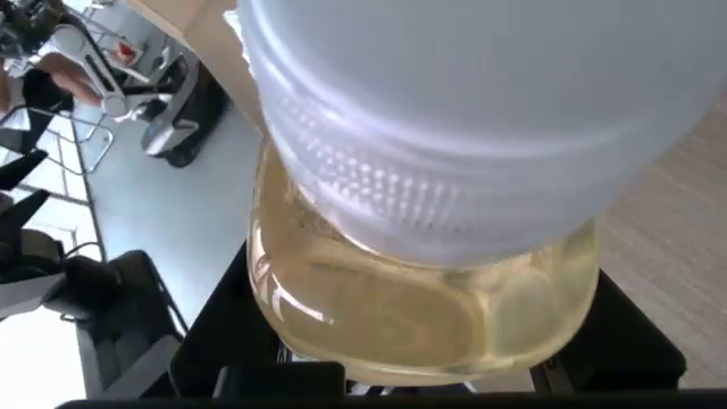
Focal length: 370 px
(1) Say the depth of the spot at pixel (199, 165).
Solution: It's roughly 211.6 cm from the lens.
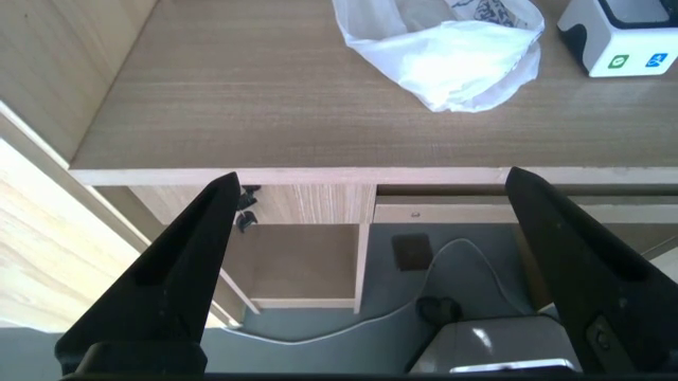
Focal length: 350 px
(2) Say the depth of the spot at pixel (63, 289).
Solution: It's roughly 62.1 cm from the lens.
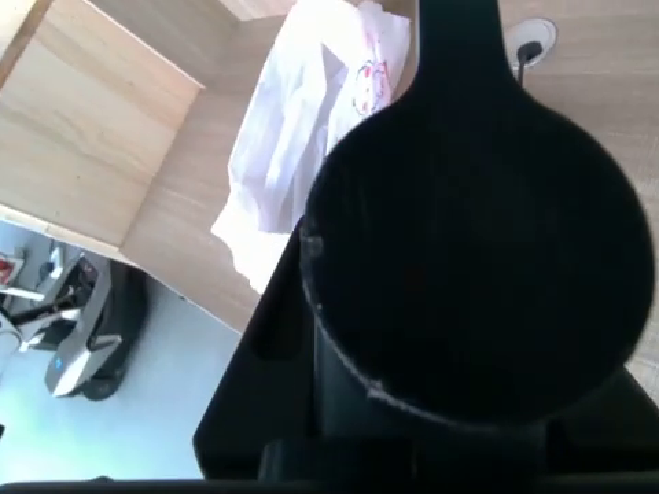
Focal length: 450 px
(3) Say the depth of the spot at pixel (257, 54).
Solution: It's roughly 77.6 cm from the lens.
